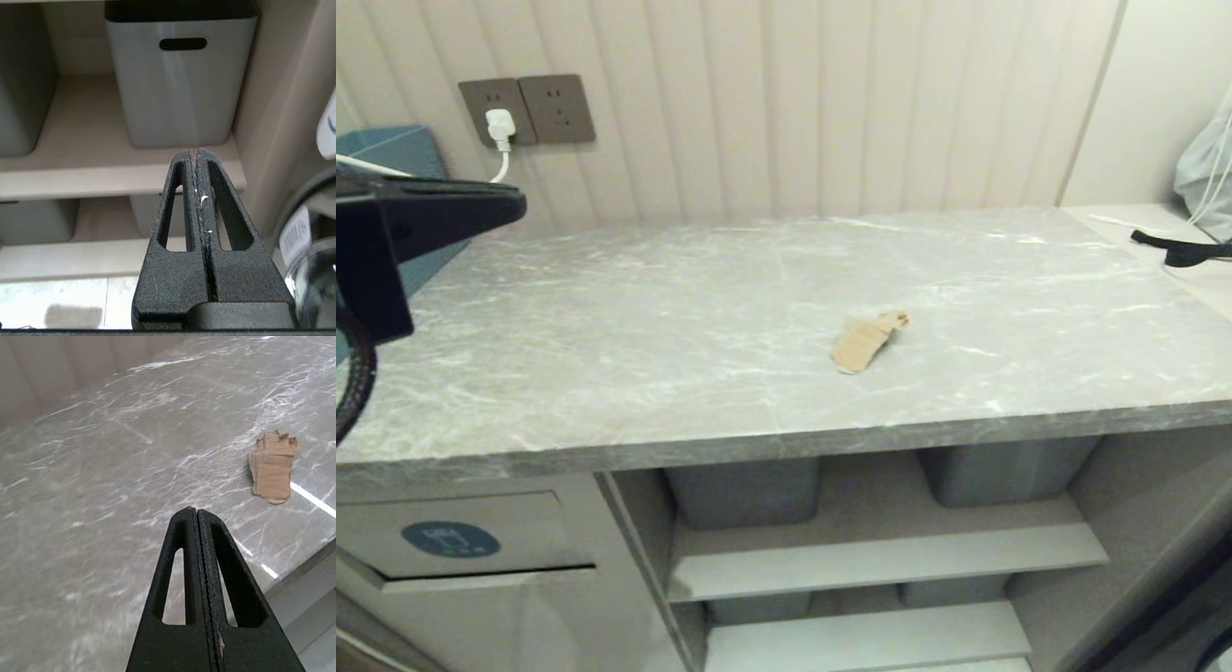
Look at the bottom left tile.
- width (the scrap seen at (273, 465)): 0.05 meters
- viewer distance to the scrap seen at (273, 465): 0.41 meters
